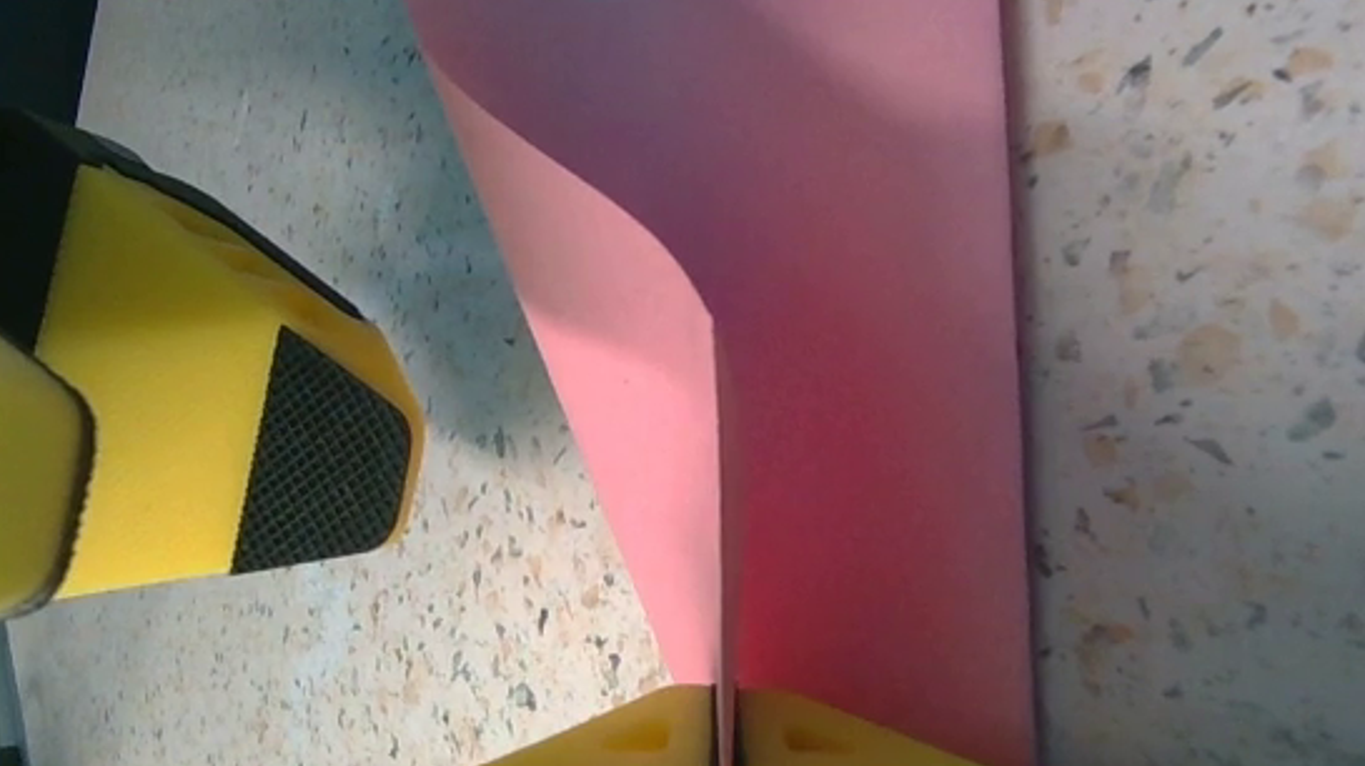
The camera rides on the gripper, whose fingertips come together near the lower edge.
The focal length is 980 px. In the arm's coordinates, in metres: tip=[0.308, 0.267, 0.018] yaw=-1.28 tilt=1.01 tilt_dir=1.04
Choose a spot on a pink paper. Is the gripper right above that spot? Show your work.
Pink paper: pixel (740, 168)
Spot straight below the gripper: (813, 723)
Error right in the picture ≈ -0.005 m
Error up in the picture ≈ 0.061 m
Picture right, in the arm's axes = (cos(yaw), sin(yaw)) = (cos(-1.28), sin(-1.28)) = (0.287, -0.958)
Picture up, in the arm's axes = (-sin(yaw), cos(yaw)) = (0.958, 0.287)
Move = error right * picture right + error up * picture up = -0.005 * (0.287, -0.958) + 0.061 * (0.958, 0.287) = (0.057, 0.022) m
Target = tip + move = (0.308, 0.267) + (0.057, 0.022) = (0.365, 0.289) m
Length of the move = sqrt(0.057^2 + 0.022^2) = 0.061 m
Lined up (within 0.02 m)? 0.061 >= 0.02, so no
